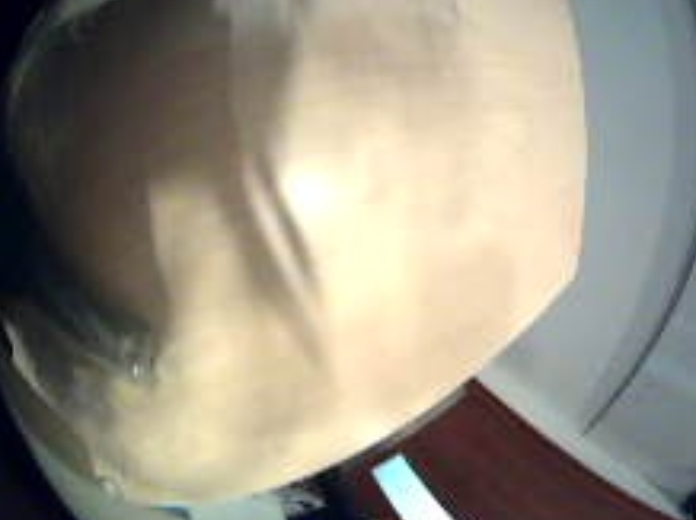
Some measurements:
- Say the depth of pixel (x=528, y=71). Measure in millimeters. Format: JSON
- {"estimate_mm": 66}
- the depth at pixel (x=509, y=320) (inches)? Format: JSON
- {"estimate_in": 4.9}
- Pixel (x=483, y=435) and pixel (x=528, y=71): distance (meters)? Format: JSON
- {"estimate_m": 1.486}
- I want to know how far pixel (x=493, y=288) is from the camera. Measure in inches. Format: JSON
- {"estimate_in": 4.2}
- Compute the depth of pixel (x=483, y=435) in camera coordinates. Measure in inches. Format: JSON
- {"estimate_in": 38.0}
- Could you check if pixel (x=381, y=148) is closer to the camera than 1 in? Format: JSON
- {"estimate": false}
